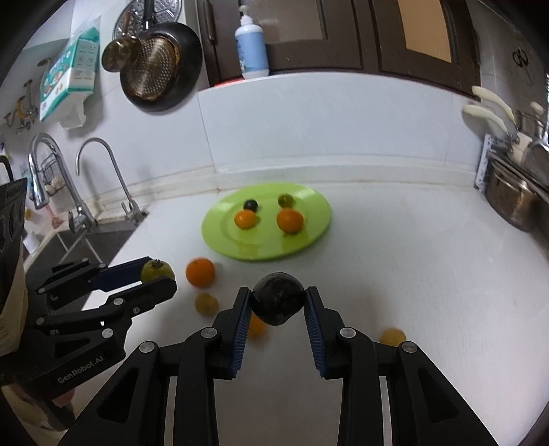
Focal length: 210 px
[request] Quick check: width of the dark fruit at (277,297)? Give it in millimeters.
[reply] 29 mm
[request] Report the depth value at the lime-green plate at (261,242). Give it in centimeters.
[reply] 32 cm
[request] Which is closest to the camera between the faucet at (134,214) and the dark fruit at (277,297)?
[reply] the dark fruit
